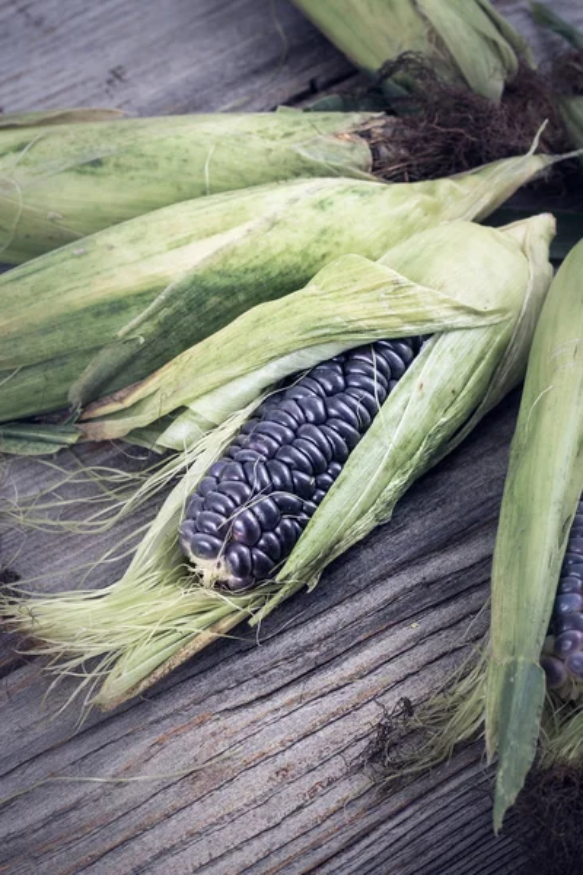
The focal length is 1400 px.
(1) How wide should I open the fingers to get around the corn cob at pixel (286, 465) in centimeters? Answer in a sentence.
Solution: I'd say 3.8cm.
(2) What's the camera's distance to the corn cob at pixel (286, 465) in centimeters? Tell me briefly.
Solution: Approximately 50.5cm.
